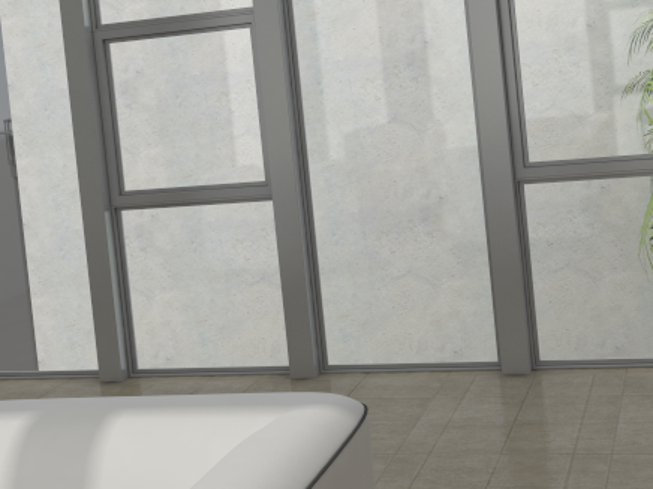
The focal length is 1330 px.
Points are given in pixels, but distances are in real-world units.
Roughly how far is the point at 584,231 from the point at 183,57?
189 centimetres

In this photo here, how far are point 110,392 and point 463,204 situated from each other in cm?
175

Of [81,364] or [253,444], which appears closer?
[253,444]

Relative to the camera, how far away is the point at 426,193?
569cm

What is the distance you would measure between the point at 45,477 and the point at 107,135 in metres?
3.48

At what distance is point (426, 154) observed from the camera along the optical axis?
566 centimetres

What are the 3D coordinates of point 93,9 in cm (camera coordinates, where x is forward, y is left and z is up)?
(592, 106, 107)

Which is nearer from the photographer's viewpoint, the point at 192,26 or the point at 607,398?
the point at 607,398

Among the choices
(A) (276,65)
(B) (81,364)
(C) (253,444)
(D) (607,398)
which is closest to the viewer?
(C) (253,444)

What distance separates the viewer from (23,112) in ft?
20.1

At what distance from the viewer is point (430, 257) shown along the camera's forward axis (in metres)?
5.73

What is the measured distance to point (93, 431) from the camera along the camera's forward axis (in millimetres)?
2672

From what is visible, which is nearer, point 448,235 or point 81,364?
point 448,235

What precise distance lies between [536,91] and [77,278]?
2.28 meters

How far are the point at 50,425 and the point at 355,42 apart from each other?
10.7 ft

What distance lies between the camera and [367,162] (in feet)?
18.8

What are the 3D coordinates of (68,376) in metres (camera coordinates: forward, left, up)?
(6.24, 1.21, -0.62)

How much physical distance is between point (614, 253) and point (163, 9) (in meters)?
2.20

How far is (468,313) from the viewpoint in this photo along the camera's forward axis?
18.8 feet

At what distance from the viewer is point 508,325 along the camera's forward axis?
18.3 feet

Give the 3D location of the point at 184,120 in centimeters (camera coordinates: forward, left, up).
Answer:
(592, 64, 56)

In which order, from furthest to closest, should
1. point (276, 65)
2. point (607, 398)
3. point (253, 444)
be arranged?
point (276, 65), point (607, 398), point (253, 444)

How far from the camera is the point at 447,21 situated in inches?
218
